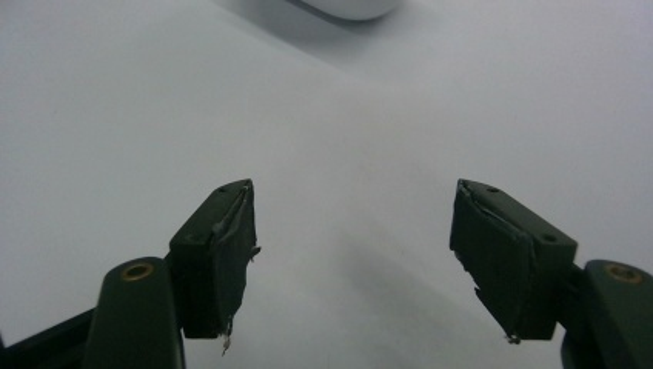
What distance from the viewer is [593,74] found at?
20.0 centimetres

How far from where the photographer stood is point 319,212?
16.1cm

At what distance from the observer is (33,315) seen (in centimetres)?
14.3

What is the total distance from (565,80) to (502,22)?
60 mm

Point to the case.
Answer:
[347, 6]

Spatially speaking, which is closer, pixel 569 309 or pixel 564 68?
pixel 569 309

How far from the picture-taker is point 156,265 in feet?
0.225

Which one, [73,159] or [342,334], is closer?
[342,334]

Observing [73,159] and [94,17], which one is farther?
[94,17]

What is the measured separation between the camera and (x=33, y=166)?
177mm

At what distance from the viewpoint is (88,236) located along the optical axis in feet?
0.521

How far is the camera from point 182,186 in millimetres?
170

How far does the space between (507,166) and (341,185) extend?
8.6cm

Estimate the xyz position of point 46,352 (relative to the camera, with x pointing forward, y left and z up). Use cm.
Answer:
(6.0, 5.0, -3.0)

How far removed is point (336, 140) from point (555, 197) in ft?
0.368

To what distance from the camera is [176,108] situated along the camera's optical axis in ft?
0.636

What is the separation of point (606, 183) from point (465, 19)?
136 mm

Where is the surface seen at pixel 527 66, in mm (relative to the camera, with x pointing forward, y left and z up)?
(204, -124, 73)
